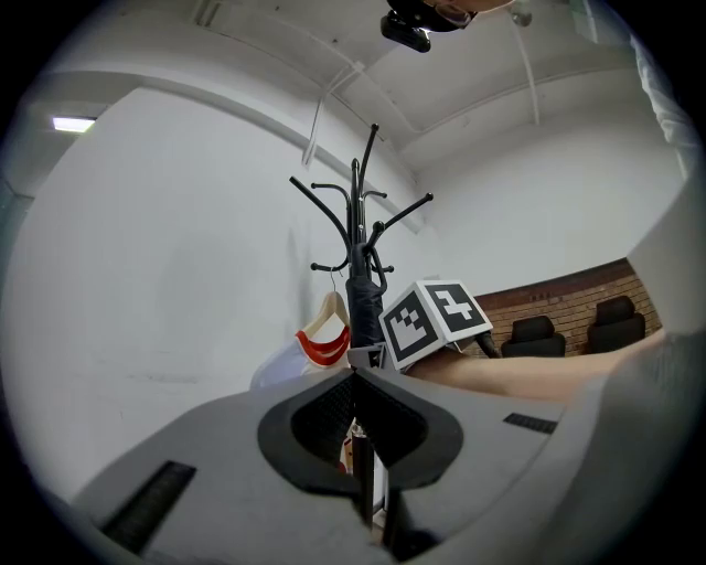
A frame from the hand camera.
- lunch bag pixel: Not visible.
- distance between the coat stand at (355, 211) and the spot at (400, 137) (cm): 217
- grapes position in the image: Not in the image.
